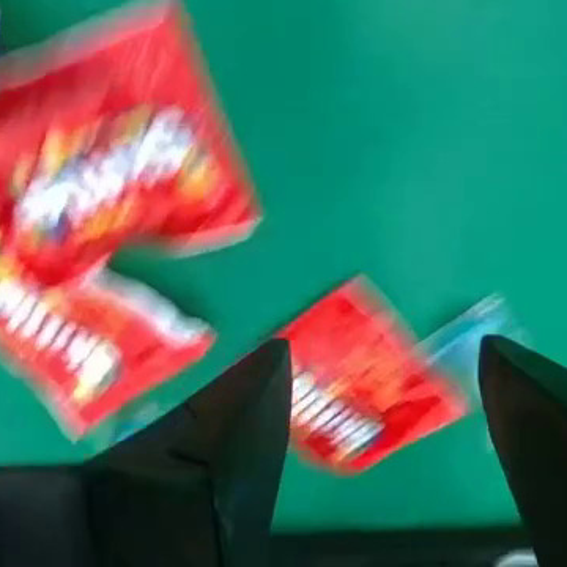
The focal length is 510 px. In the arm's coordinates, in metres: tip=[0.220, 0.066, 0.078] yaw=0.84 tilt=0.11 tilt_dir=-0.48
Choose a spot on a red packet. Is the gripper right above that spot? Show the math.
Red packet: at (375, 400)
Spot straight below the gripper: (359, 228)
Offset right in the picture ~ 0.009 m
Offset up in the picture ~ -0.078 m
Picture right, in the arm's axes = (cos(yaw), sin(yaw)) = (cos(0.84), sin(0.84)) = (0.667, 0.745)
Picture up, in the arm's axes = (-sin(yaw), cos(yaw)) = (-0.745, 0.667)
Move = offset right * picture right + offset up * picture up = 0.009 * (0.667, 0.745) + (-0.078) * (-0.745, 0.667) = (0.064, -0.045) m
Target = tip + move = (0.220, 0.066) + (0.064, -0.045) = (0.284, 0.021) m
Distance to move = sqrt(0.064**2 + (-0.045)**2) = 0.078 m
Lined up (within 0.02 m)? 0.078 >= 0.02, so no
